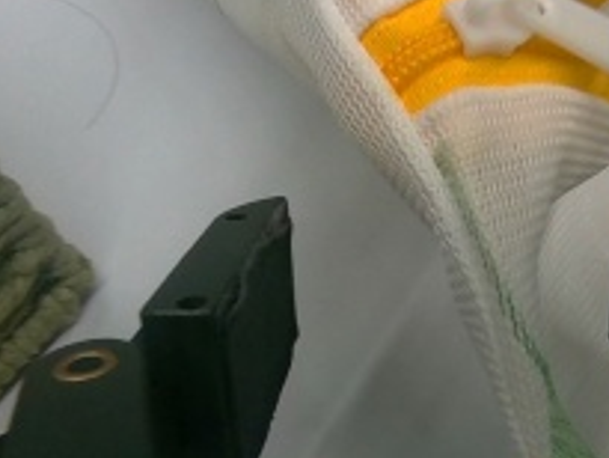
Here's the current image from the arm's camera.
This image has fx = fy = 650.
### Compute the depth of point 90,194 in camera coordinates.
It's about 6.1 inches away.

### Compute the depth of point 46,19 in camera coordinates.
It's about 7.4 inches away.

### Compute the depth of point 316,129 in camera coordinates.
It's about 6.2 inches away.

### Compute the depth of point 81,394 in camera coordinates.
It's about 2.8 inches away.

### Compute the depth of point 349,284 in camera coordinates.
It's about 5.3 inches away.

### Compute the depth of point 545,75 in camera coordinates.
It's about 3.6 inches away.

